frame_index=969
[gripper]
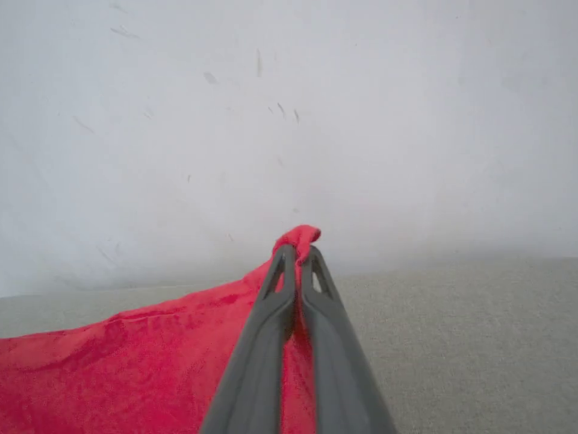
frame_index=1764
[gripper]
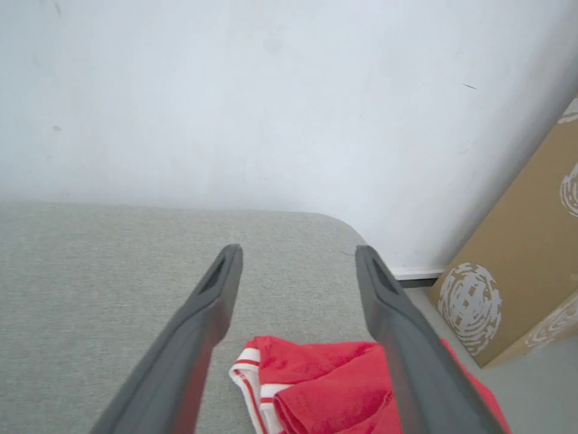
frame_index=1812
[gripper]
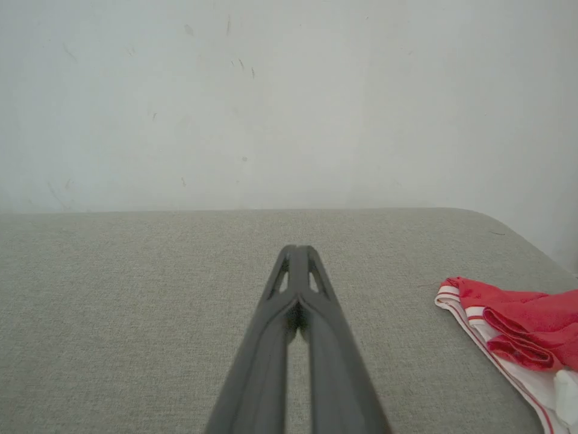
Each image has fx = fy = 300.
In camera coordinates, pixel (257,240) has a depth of 379 mm.
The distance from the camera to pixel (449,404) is 204 mm.
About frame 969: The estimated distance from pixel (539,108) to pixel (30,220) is 832 mm.
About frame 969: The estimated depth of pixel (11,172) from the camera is 483 mm.
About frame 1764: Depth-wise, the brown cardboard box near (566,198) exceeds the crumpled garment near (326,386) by 349 mm.
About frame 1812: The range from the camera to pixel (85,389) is 210 mm.
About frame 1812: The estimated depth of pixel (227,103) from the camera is 532 mm.
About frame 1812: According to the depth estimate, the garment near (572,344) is 194 mm from the camera.
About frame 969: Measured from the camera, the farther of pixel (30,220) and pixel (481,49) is pixel (30,220).
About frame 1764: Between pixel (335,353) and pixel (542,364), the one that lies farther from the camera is pixel (542,364).
